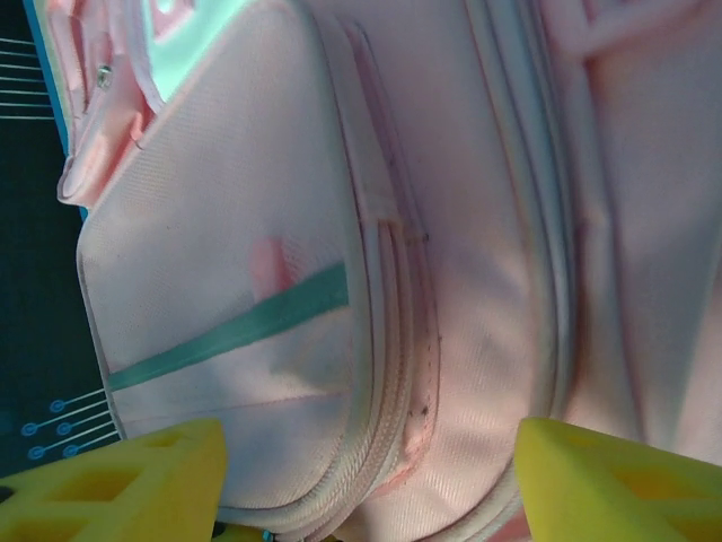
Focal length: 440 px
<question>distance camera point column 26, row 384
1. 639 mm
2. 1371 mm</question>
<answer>1.</answer>
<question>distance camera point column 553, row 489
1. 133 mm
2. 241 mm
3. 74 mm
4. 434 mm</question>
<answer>3.</answer>
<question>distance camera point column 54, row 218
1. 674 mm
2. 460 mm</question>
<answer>1.</answer>
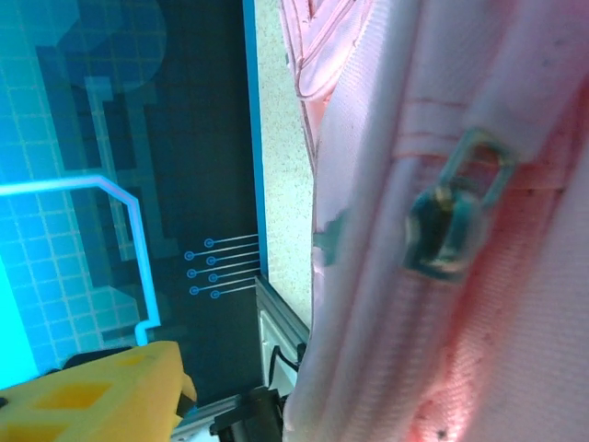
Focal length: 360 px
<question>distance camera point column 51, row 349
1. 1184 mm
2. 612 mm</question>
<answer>2.</answer>
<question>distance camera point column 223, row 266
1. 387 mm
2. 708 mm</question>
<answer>2.</answer>
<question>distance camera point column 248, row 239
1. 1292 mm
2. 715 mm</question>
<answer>2.</answer>
